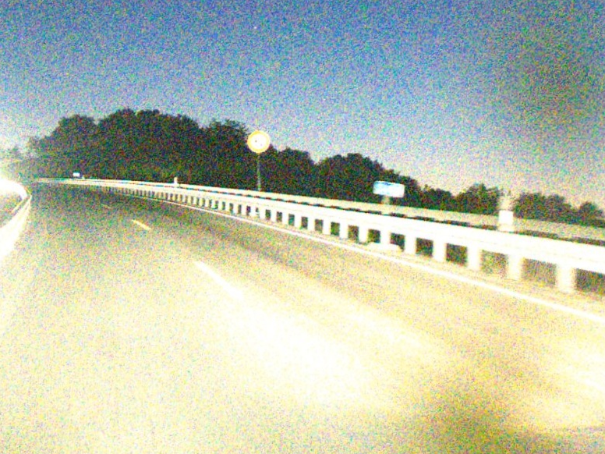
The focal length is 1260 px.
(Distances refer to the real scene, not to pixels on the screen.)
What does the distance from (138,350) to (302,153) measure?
115 ft

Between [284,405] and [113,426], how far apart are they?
1347 millimetres

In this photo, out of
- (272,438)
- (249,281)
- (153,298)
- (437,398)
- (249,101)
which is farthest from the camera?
(249,101)

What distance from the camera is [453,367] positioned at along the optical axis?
10.3 meters

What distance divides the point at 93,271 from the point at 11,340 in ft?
25.5

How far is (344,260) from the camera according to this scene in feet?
72.4

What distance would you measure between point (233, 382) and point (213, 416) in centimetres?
134

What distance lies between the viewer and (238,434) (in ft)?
24.4

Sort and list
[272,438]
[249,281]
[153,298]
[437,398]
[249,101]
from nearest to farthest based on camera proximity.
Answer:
[272,438] → [437,398] → [153,298] → [249,281] → [249,101]

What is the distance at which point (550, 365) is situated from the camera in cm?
1060

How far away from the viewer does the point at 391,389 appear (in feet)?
30.1

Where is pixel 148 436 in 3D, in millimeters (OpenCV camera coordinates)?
(-890, 1156, 7293)

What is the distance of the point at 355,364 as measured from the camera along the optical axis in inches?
407

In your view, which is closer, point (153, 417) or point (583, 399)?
point (153, 417)

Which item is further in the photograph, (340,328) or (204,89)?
(204,89)

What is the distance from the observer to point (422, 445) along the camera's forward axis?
289 inches

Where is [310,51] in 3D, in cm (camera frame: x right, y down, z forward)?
(29, -599, 4512)

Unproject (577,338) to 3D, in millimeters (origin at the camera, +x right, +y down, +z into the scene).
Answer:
(2564, 985, 12316)

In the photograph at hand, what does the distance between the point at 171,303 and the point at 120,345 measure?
3547mm

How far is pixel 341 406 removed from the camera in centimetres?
843

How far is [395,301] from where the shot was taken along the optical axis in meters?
15.4

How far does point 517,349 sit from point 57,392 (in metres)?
4.54

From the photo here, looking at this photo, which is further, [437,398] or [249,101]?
[249,101]
